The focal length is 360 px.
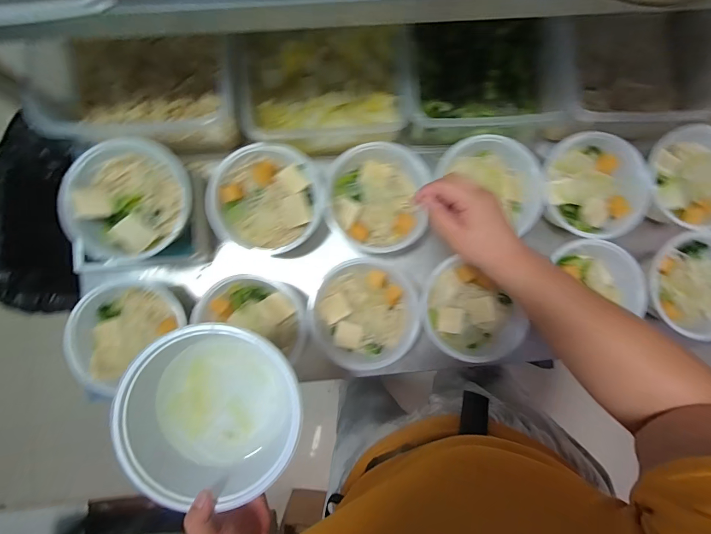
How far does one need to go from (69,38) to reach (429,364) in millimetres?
718

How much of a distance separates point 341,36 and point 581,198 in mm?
456

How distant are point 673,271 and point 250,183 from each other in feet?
2.273

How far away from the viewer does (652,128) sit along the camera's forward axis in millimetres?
626

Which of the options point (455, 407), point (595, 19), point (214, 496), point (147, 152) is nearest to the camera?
point (214, 496)

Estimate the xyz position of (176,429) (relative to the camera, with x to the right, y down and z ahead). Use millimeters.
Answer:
(-211, 191, 422)

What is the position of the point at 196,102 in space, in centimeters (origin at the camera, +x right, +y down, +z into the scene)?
(-23.3, -24.1, 54.8)

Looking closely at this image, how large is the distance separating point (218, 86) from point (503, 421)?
59.5 cm

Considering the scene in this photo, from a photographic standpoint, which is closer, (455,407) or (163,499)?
(163,499)

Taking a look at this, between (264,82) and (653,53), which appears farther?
(653,53)

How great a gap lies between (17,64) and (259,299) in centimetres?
42.5

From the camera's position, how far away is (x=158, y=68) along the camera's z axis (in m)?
0.563

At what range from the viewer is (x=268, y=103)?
0.571 meters

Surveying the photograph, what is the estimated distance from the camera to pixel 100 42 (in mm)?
552

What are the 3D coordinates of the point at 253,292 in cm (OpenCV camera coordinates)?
(-16.1, 4.2, 57.3)

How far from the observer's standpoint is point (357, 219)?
57.6cm

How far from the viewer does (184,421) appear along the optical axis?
0.427m

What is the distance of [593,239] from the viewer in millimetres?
555

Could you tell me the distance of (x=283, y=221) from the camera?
1.883 feet

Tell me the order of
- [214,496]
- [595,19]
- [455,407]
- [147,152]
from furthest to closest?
[595,19] > [147,152] > [455,407] > [214,496]

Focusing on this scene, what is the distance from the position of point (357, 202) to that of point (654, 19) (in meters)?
0.575

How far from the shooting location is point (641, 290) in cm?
54.5

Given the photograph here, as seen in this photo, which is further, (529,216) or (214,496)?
(529,216)
